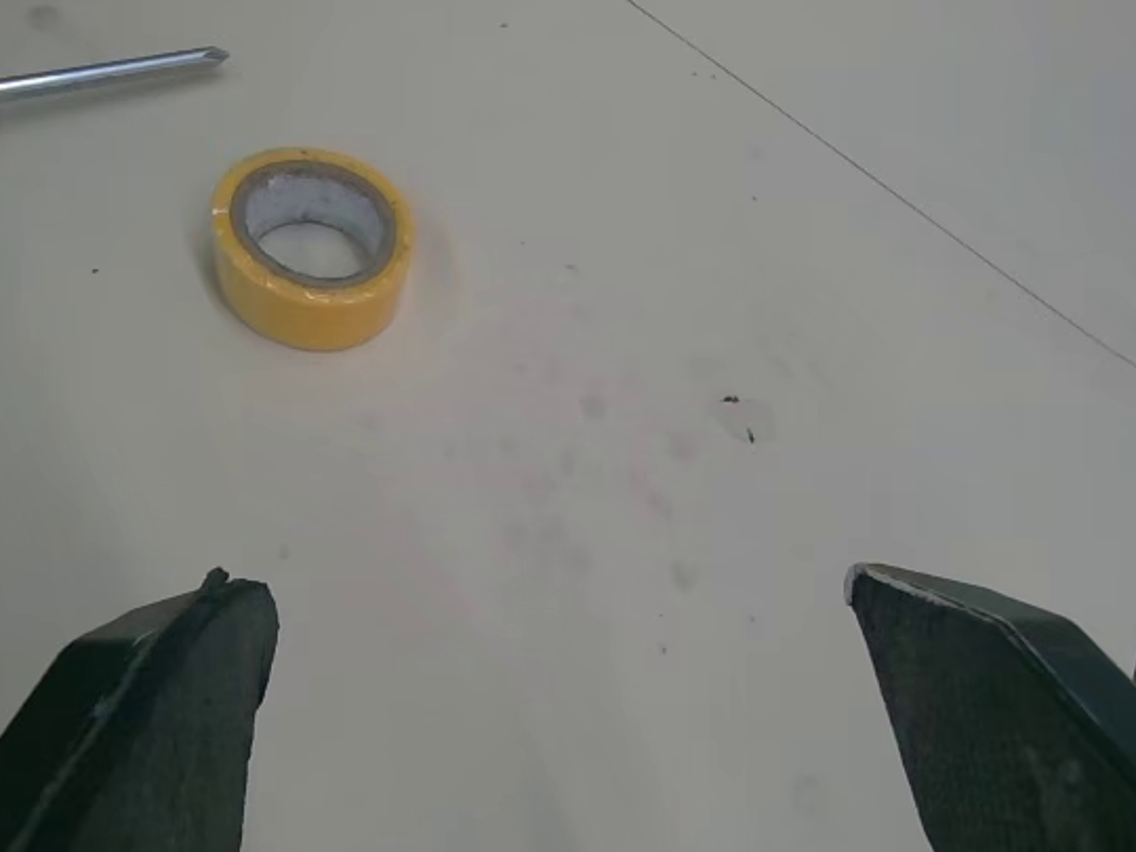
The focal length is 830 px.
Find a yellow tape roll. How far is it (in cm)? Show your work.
Pixel: (270, 190)
Edge pixels: (215, 250), (413, 250)
Span in the image = 413 - 215 = 198 px
Physical span ≈ 4.3 cm
Distance = focal length * physical span / span in the image = 830 * 4.3 / 198 = 18.0 cm
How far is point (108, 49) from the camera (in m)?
0.212
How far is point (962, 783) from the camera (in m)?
0.077
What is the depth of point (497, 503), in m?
0.194
